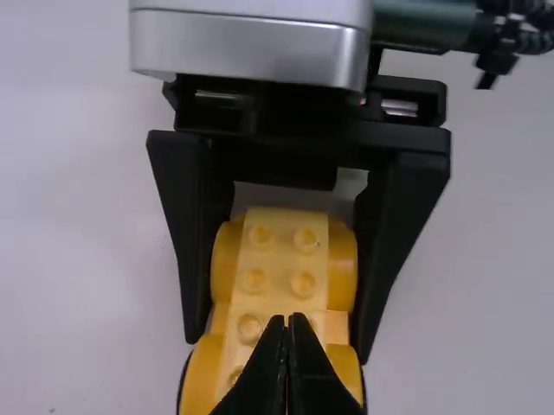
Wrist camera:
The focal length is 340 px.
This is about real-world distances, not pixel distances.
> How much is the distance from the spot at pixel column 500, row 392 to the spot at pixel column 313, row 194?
Approx. 11.6 centimeters.
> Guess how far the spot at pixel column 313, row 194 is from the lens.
Approx. 18.1 centimeters.
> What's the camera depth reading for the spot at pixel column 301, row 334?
Approx. 7.8 centimeters.
